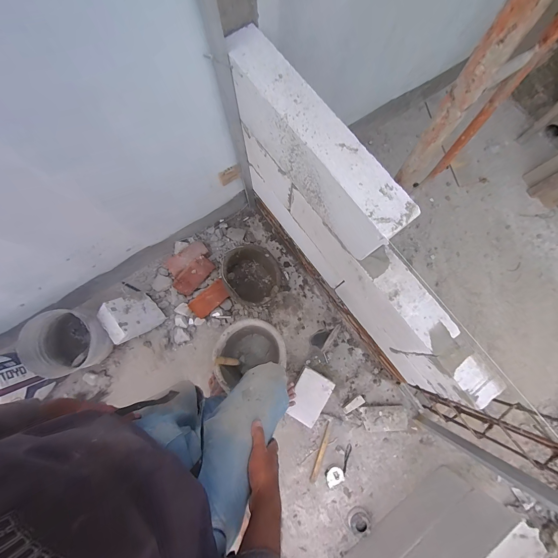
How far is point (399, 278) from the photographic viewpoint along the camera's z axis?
75.1 cm

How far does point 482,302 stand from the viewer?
1.33 metres

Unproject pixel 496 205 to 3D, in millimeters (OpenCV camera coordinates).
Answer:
(1110, -375, 1428)

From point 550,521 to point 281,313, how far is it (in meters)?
1.33

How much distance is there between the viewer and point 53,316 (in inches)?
43.97

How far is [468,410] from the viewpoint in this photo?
97.6 centimetres

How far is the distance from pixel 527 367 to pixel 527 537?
0.70 metres

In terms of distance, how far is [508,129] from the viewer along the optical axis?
1500 millimetres

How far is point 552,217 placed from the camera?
1.42 meters

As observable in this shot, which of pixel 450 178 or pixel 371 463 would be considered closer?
pixel 371 463

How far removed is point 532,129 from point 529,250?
0.61 meters

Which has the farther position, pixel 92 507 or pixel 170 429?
pixel 170 429

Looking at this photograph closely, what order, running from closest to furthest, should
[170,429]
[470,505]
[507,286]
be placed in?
[170,429]
[470,505]
[507,286]

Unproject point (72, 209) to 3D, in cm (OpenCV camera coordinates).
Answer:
(-58.9, -19.9, 80.0)

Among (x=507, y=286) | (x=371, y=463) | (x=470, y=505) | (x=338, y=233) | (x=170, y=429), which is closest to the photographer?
(x=170, y=429)

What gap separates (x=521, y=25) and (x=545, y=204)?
4.851 feet

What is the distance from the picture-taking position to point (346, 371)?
126.0cm

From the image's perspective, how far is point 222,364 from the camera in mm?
1104

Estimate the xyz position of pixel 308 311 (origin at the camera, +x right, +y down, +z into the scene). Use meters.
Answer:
(0.140, 0.154, 1.329)

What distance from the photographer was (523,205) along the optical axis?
1.43 metres

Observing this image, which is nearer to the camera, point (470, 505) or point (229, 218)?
point (470, 505)

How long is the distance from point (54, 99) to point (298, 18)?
24.84 inches

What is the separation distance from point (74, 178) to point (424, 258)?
1.40m
